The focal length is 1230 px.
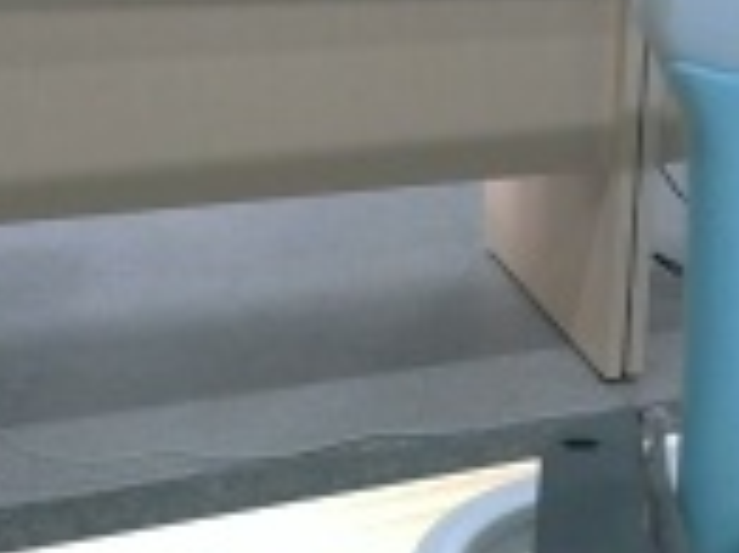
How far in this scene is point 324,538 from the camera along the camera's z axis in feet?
1.128

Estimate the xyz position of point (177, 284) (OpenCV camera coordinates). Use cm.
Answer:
(-30.5, 2.0, 214.6)

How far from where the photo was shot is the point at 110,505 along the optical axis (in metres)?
1.548

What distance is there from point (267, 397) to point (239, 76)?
0.501m

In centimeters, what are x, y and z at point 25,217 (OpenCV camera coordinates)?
(-37.5, -6.0, 149.5)

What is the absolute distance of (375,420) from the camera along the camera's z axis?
66.82 inches

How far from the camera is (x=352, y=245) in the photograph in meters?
2.275

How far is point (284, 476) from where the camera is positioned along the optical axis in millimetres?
1578

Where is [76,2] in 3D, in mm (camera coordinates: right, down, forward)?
(-294, -280, 1406)

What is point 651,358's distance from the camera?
1.792m

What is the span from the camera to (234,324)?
2002 millimetres

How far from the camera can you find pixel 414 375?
5.959ft

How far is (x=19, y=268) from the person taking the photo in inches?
87.90

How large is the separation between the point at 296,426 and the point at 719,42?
5.352ft
